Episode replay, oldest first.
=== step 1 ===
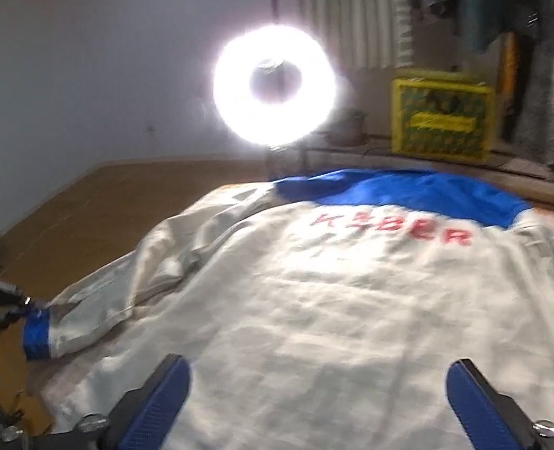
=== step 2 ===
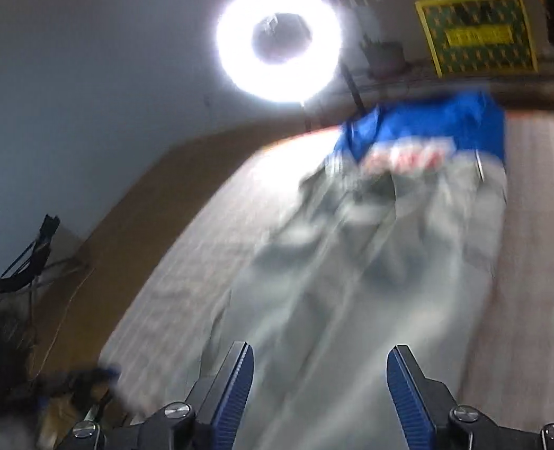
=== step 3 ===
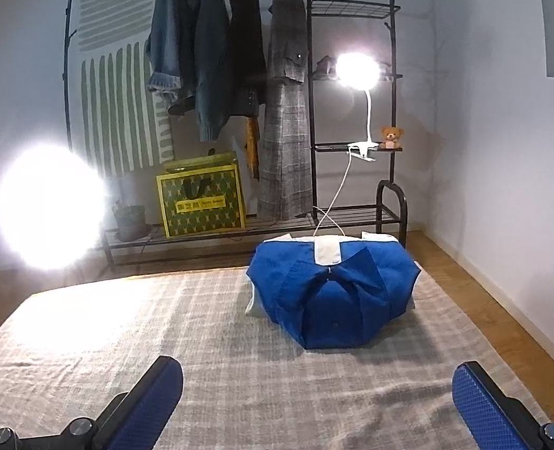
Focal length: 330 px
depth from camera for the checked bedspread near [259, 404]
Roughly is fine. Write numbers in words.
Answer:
Forty centimetres.
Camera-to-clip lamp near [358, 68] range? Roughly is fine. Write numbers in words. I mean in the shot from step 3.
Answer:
Ninety-five centimetres.
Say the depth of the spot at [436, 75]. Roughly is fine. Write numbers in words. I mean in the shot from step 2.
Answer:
Ninety centimetres.
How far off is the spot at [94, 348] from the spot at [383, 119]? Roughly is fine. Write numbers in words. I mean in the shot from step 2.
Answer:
One hundred forty centimetres.
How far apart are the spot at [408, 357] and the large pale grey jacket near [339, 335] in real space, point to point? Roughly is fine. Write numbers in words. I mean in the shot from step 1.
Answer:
Eight centimetres.
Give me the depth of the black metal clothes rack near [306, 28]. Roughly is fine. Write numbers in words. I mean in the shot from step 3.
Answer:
Ninety-five centimetres.
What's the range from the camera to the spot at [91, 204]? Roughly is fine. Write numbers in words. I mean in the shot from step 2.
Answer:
Two hundred nineteen centimetres.
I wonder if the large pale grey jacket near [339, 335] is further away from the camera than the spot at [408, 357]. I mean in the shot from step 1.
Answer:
Yep.
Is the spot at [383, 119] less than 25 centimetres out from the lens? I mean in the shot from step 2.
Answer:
Nope.
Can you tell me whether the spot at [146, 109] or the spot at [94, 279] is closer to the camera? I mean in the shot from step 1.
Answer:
The spot at [94, 279].
